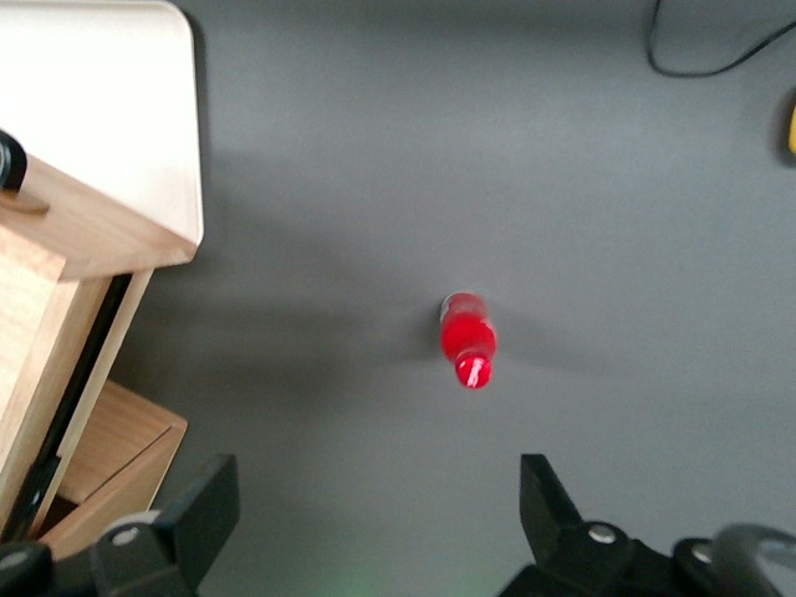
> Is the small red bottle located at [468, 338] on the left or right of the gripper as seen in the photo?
The small red bottle located at [468, 338] lies to the gripper's right.
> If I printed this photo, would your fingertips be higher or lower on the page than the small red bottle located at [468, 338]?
The fingertips are lower in the photo.
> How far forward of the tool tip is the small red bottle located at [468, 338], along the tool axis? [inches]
Along the gripper's pointing direction, the small red bottle located at [468, 338] lies ahead of the fingertips by 10.3 in.
